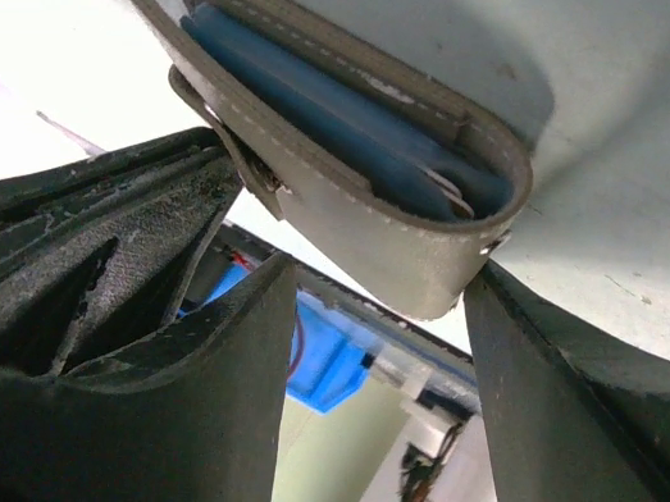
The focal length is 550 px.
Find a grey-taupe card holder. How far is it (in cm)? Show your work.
Location: (379, 161)
Edges: (186, 14), (491, 250)
Span in pixels = √((491 − 186)² + (250 − 14)²) = 386 px
True span ≈ 6.9 cm
Depth = focal length × true span ÷ span in pixels = 550 × 6.9 ÷ 386 = 9.8 cm
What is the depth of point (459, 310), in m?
0.221
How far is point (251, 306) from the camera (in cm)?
10.2
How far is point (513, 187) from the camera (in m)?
0.084
